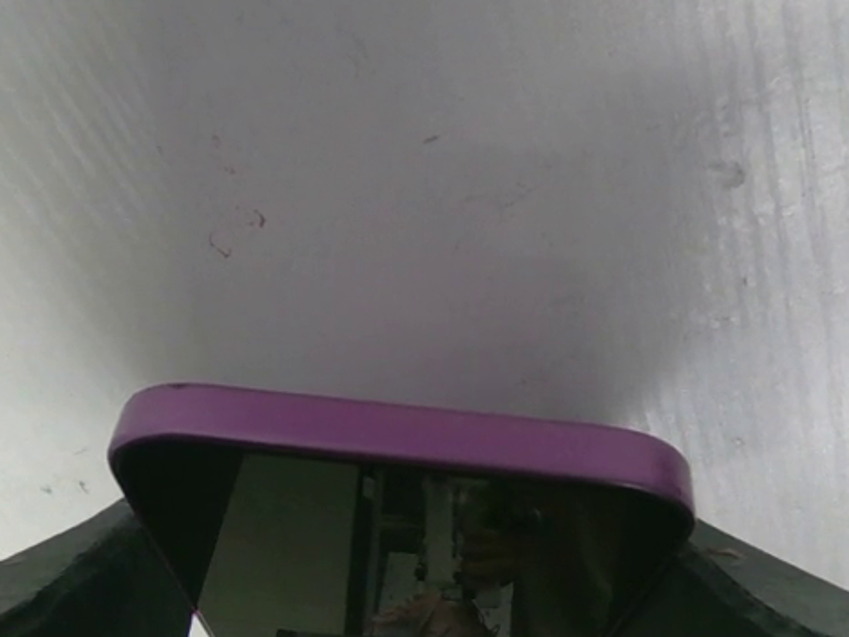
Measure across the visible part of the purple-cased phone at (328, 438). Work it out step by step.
Real size ~ 7.0 cm
Edges: (120, 422), (687, 468)
Apparent size = sqrt((687 - 120)**2 + (468 - 422)**2) = 569 px
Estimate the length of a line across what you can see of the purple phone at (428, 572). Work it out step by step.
Real size ~ 7.2 cm
Edges: (155, 544), (642, 594)
Apparent size = sqrt((642 - 155)**2 + (594 - 544)**2) = 490 px
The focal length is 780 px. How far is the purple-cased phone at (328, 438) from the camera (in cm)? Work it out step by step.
Depth = focal length * real size / apparent size = 780 * 7.0 / 569 = 9.6 cm
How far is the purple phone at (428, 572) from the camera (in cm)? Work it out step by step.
Depth = focal length * real size / apparent size = 780 * 7.2 / 490 = 11.5 cm
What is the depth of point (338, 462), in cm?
9.4
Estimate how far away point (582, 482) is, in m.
0.092
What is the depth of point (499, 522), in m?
0.101
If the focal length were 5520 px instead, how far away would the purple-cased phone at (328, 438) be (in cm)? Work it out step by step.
Depth = focal length * real size / apparent size = 5520 * 7.0 / 569 = 67.9 cm
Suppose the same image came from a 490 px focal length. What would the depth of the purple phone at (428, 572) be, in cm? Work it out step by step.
Depth = focal length * real size / apparent size = 490 * 7.2 / 490 = 7.2 cm
